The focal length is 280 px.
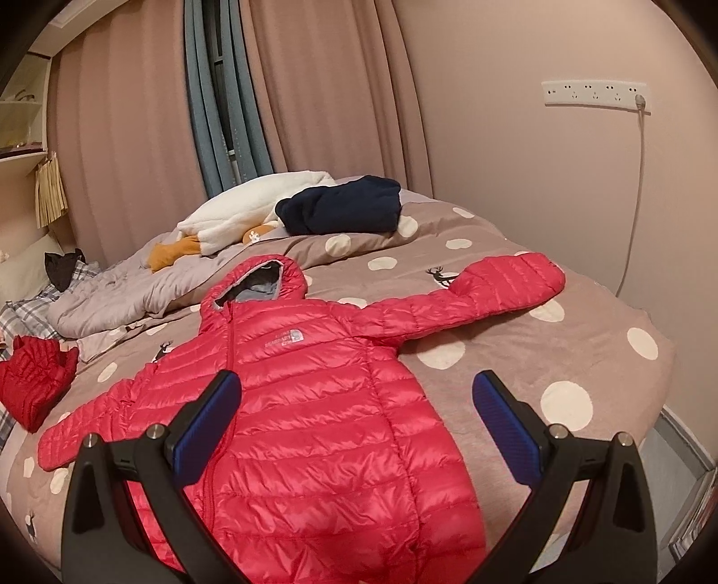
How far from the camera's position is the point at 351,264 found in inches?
25.33

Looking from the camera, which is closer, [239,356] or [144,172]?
[239,356]

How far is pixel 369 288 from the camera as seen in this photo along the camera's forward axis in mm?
522

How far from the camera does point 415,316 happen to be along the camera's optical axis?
1.148 ft

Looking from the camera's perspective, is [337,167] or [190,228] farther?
[337,167]

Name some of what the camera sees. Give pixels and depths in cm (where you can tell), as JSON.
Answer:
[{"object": "red hooded puffer jacket", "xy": [314, 404], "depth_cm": 26.8}, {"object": "power strip", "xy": [593, 95]}, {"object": "brown spotted bedspread", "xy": [516, 360], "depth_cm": 29.3}]

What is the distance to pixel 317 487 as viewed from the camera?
185mm

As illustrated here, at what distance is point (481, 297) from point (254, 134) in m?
1.298

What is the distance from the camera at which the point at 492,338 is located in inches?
13.28

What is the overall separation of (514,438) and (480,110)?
1.278 m

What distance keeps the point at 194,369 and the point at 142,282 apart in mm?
648

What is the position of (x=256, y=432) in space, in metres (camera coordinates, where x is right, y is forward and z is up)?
(-0.105, 0.239, -0.142)

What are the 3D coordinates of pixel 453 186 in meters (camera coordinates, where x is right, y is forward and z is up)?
(0.509, 1.364, 0.577)

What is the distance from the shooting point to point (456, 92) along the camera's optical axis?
989mm

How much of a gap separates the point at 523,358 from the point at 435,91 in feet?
4.687

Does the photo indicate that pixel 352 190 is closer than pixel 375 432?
No

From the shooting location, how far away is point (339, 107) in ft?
3.915

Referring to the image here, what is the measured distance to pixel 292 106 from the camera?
44.18 inches
